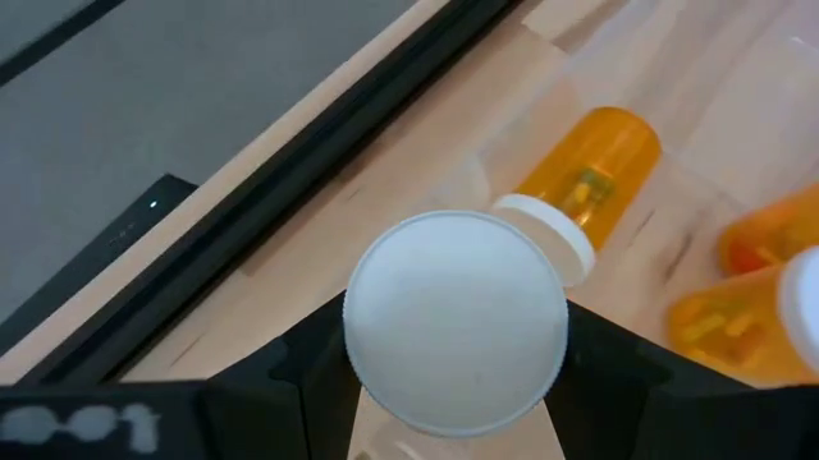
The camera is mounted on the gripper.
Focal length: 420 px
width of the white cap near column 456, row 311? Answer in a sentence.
The width of the white cap near column 456, row 311 is 4.4 centimeters.
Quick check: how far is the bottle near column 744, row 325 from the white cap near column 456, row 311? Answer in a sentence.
A string stretched from the bottle near column 744, row 325 to the white cap near column 456, row 311 would measure 11.4 centimeters.
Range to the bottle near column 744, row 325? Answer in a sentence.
From the lens, the bottle near column 744, row 325 is about 13.3 centimeters away.
